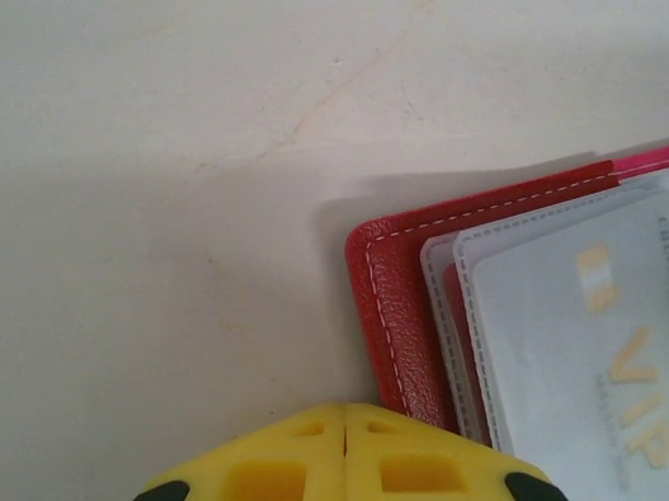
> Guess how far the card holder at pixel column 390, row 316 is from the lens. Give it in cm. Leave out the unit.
8.4
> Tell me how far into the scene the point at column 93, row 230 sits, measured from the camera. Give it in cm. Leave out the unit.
8.0
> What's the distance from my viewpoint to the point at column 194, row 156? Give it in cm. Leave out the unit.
8.2
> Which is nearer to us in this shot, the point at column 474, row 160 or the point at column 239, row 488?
point at column 239, row 488
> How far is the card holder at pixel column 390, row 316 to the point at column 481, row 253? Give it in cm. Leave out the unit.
1.9
